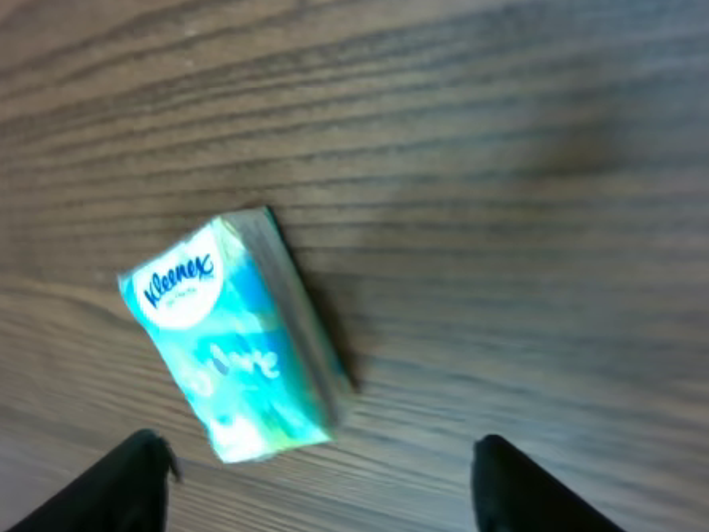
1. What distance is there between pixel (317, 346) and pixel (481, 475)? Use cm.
8.2 cm
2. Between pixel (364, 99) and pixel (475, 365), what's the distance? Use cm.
8.7 cm
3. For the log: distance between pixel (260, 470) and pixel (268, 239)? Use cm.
10.0 cm
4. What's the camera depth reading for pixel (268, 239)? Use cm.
16.3 cm
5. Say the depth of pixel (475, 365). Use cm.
16.1 cm
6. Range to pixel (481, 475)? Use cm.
9.2 cm
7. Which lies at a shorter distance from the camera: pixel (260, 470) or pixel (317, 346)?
pixel (317, 346)
